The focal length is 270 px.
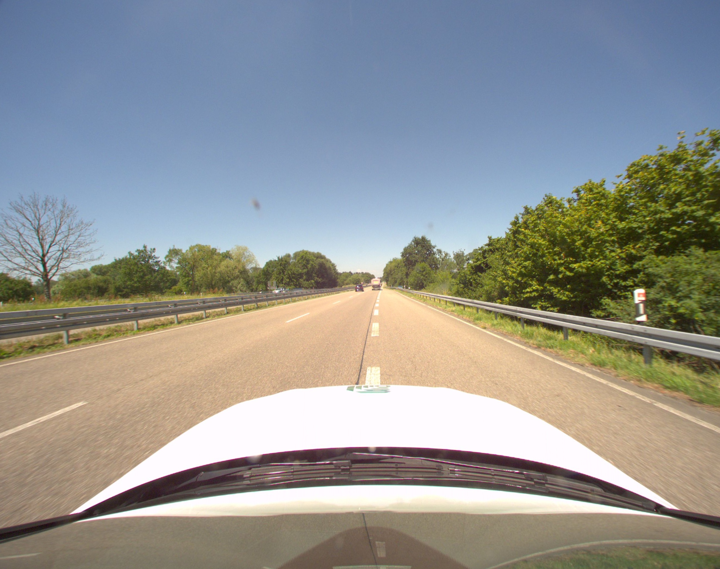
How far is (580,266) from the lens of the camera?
7.84 metres

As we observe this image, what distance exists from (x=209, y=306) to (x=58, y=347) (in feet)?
23.9

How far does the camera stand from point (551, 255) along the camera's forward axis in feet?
30.1

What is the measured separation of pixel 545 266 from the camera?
939 cm

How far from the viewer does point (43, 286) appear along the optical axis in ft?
74.8

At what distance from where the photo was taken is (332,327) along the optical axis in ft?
32.3

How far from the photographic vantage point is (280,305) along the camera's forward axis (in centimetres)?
2166

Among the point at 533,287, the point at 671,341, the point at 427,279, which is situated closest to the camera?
the point at 671,341

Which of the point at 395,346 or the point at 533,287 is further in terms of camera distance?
the point at 533,287

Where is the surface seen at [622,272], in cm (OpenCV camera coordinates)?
(773, -30, 808)

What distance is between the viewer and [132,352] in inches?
251

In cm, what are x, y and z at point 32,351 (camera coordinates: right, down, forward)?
(-814, 166, 660)

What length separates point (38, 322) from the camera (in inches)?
276

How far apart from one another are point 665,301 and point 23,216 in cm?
3887

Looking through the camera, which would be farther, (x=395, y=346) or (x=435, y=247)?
(x=435, y=247)

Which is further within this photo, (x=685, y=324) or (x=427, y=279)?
(x=427, y=279)

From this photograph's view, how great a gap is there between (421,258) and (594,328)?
50.7 meters

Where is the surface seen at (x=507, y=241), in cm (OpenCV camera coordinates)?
(633, -183, 1195)

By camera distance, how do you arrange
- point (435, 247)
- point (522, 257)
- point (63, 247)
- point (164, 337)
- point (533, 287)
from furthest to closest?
point (435, 247) → point (63, 247) → point (522, 257) → point (533, 287) → point (164, 337)

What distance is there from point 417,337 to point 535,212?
8500 mm

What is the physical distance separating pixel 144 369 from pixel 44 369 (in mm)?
1965

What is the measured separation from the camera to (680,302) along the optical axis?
18.0 ft

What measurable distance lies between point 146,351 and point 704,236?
14095 mm
